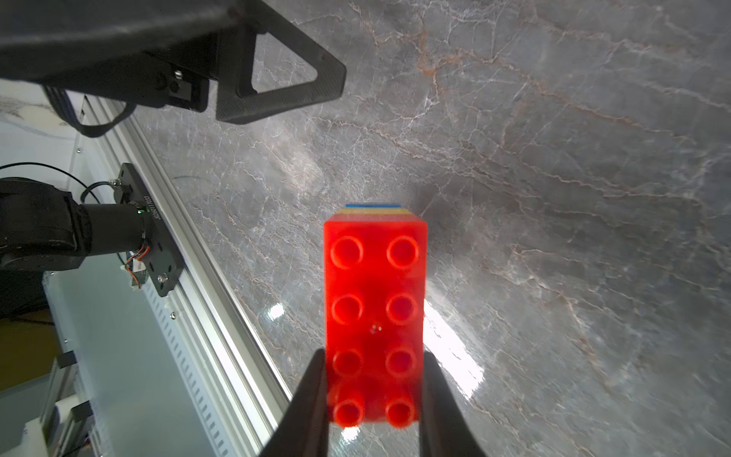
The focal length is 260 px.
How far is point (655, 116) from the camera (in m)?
0.128
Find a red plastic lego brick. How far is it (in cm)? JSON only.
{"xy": [374, 238], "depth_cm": 8.0}
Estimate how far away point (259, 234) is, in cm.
27.0
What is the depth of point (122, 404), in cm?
46.6
